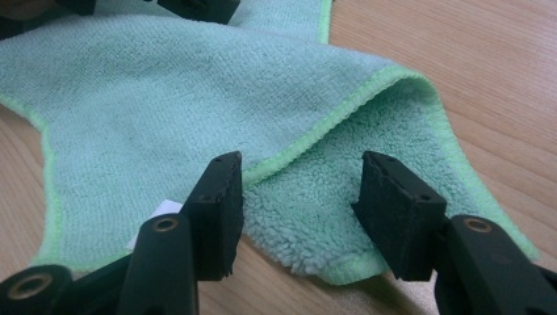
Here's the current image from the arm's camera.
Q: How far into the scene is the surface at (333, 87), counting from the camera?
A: Estimated at 0.101 m.
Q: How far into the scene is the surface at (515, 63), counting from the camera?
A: Estimated at 0.134 m.
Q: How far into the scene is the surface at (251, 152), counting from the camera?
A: Estimated at 0.106 m.
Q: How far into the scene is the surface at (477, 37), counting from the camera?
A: Estimated at 0.146 m.
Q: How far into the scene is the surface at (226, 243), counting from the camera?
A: Estimated at 0.074 m.
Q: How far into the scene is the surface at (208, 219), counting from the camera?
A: Estimated at 0.069 m.
